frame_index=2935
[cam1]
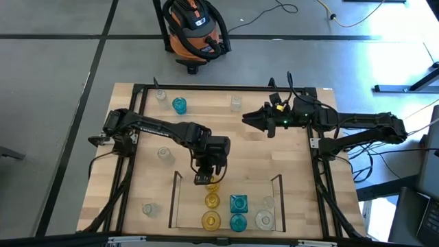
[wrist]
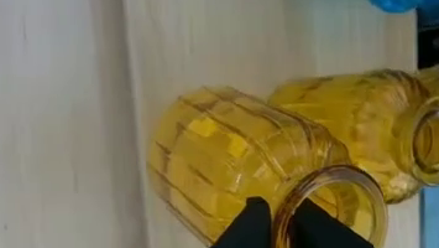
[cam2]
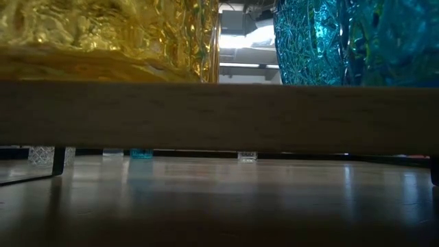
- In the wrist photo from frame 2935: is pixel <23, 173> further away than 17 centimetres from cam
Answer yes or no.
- Yes.
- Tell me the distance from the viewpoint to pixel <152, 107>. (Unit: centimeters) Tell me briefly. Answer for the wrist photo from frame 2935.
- 20.5 centimetres.
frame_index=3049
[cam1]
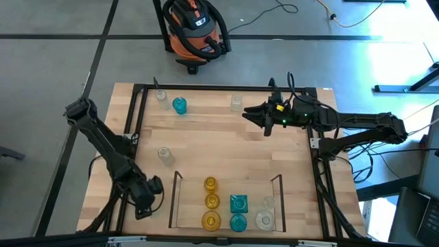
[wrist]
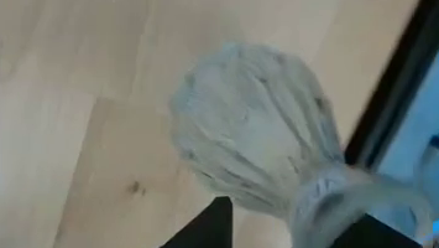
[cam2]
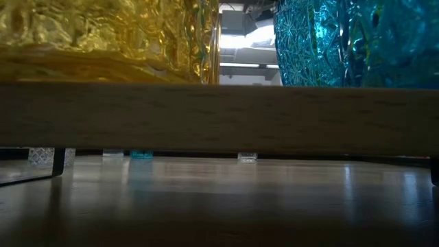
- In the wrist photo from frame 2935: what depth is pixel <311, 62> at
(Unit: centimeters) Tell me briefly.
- About 24.1 centimetres from the camera.
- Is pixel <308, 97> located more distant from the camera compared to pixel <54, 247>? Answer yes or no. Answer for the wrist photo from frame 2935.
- No.
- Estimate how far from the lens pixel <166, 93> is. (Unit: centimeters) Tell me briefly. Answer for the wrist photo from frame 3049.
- Roughly 18.3 centimetres.
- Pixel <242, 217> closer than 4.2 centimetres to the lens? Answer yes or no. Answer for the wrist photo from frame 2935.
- No.
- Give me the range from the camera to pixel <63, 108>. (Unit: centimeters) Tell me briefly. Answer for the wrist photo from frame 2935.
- Estimated at 23.1 centimetres.
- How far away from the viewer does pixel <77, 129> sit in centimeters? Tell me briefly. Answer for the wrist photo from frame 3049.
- Depth: 17.5 centimetres.
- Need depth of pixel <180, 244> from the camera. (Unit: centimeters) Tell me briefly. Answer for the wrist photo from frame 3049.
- Estimated at 7.5 centimetres.
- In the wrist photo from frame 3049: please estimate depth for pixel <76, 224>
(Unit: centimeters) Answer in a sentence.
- I'd say 19.3 centimetres.
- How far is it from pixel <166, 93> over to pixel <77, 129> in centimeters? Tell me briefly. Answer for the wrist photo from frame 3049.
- approx 4.1 centimetres
